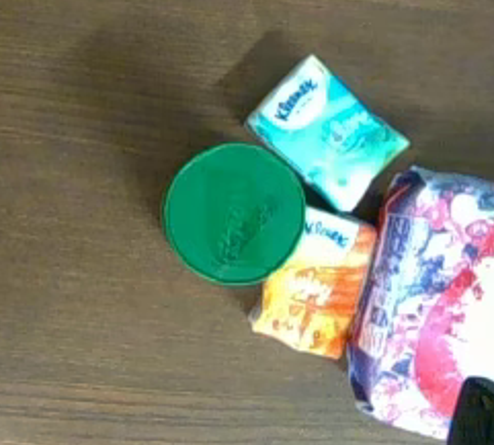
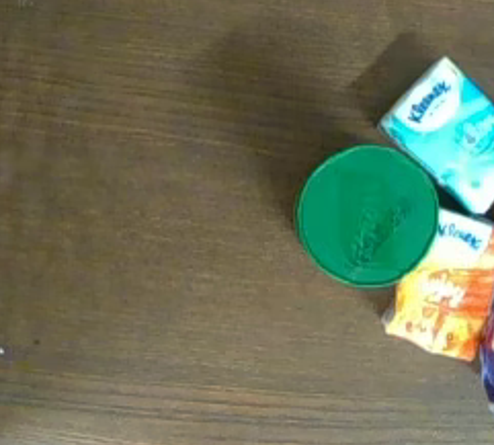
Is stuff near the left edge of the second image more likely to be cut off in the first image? Yes
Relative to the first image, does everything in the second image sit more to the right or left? Right
